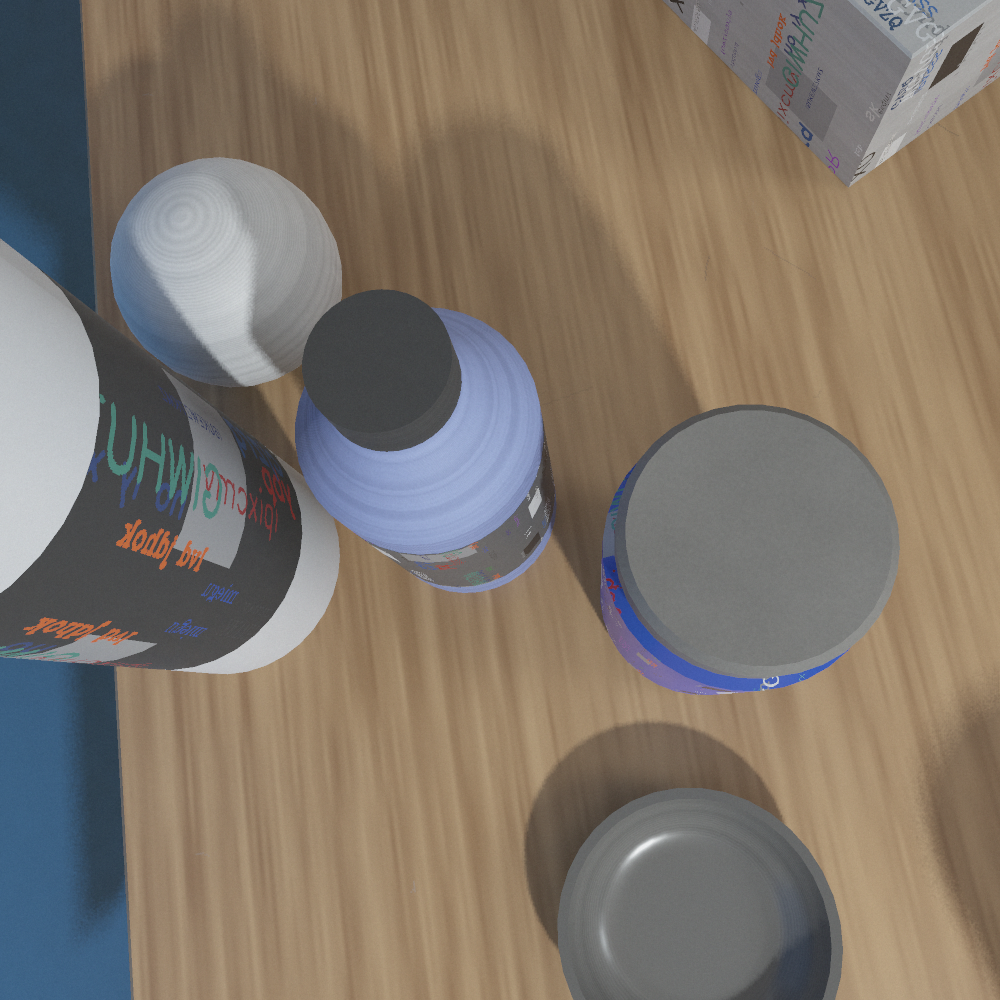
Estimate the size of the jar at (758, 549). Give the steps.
Real span ~ 6.1 cm
Edge pixels: (602, 549), (899, 549)
Span in pixels = 899 - 602 = 297 px
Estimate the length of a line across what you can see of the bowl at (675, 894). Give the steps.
Real span ~ 7.5 cm
Edge pixels: (561, 894), (832, 894)
Span in pixels = 832 - 561 = 271 px
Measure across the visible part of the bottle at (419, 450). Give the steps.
Real span ~ 5.8 cm
Edge pixels: (359, 535), (501, 336)
Span in pixels = sqrt((501 - 359)**2 + (535 - 336)**2) = 244 px
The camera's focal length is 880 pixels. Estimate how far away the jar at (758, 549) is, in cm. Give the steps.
Depth = focal length * real span / span in pixels = 880 * 6.1 / 297 = 18.1 cm
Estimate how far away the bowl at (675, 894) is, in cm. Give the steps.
Depth = focal length * real span / span in pixels = 880 * 7.5 / 271 = 24.4 cm
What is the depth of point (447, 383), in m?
0.171
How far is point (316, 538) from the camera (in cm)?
27.5
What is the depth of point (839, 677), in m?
0.274
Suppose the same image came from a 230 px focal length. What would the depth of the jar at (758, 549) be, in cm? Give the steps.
Depth = focal length * real span / span in pixels = 230 * 6.1 / 297 = 4.7 cm
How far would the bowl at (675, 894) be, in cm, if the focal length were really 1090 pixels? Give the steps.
Depth = focal length * real span / span in pixels = 1090 * 7.5 / 271 = 30.2 cm
